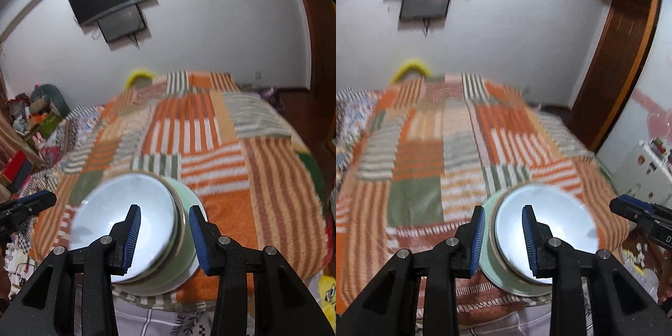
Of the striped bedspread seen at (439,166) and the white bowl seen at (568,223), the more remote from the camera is the striped bedspread.
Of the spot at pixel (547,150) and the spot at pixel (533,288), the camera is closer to the spot at pixel (533,288).
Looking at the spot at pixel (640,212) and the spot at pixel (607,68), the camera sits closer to the spot at pixel (640,212).
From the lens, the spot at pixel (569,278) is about 5.2 cm away.
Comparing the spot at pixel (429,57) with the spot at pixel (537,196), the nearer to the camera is the spot at pixel (537,196).
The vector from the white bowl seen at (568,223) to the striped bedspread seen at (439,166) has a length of 26.5 cm.
